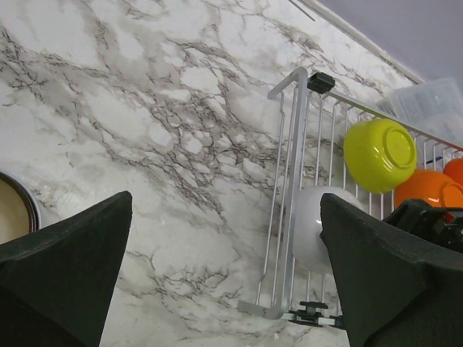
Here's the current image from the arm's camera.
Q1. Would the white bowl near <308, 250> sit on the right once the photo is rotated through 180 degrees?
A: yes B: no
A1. B

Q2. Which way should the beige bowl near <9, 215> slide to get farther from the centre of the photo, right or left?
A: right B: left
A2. B

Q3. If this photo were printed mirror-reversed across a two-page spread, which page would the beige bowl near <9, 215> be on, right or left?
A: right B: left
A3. A

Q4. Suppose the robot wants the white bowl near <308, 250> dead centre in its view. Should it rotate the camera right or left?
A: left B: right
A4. B

